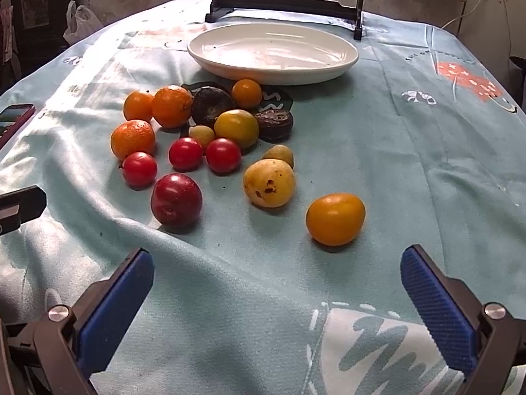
Which side of the small orange fruit located at x=135, y=134, right or left as the camera sees it, would you poke so that it slides closer to the dark wrinkled fruit located at x=275, y=124? Answer: Left
To set a cup at the far left of the pair in the image, next to which object should it go, the red cherry tomato located at x=224, y=154 or the small orange fruit located at x=135, y=134? Answer: The small orange fruit
